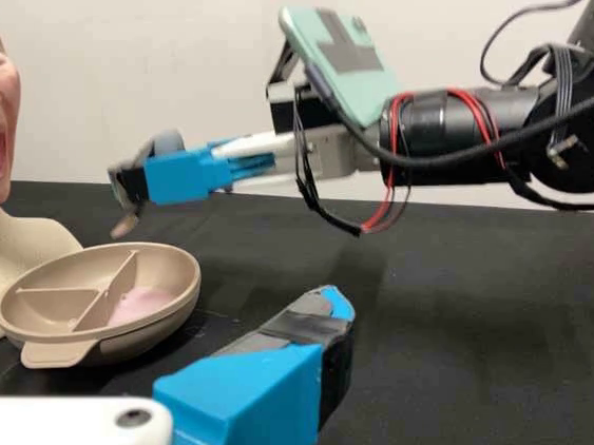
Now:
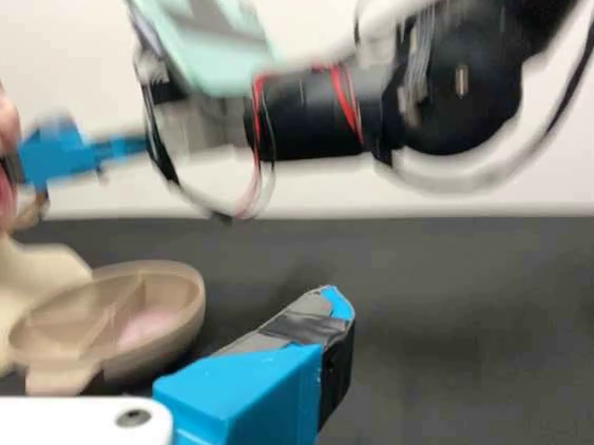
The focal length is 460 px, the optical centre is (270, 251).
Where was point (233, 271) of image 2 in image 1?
[226, 253]
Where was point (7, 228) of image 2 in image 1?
[1, 195]
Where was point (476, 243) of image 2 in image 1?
[467, 239]
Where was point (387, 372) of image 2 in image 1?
[379, 361]
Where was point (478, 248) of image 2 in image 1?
[469, 245]
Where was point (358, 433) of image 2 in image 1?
[350, 419]
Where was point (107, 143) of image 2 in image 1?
moved
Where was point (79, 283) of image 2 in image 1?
[69, 256]
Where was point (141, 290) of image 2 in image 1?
[134, 267]
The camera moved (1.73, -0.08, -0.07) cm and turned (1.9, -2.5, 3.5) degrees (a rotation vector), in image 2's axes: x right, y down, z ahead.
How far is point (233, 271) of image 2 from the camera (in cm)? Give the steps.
Match in image 1: (226, 253)
Lens distortion: small
Without the rotation = (226, 253) rotated by (-1.9, 2.5, -3.5) degrees = (247, 270)
Parallax in x = 247 − 233 = 14 px
Pixels from centre = 247 − 270 = -23 px
Depth = (focal length × move right − pixels from centre × move ahead) ÷ parallax = (460 × 1.73 − (-23) × (-0.07)) ÷ 14 = (795.8 − 1.61) ÷ 14 = 794.19 ÷ 14 = 56.7 cm
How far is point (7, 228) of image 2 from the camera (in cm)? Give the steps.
Match in image 1: (1, 195)
Lens distortion: small
Without the rotation = (1, 195) rotated by (-1.9, 2.5, -3.5) degrees = (26, 227)
Parallax in x = 26 − 7 = 19 px
Pixels from centre = 26 − 270 = -244 px
Depth = (focal length × move right − pixels from centre × move ahead) ÷ parallax = (460 × 1.73 − (-244) × (-0.07)) ÷ 19 = (795.8 − 17.08) ÷ 19 = 778.72 ÷ 19 = 41.0 cm
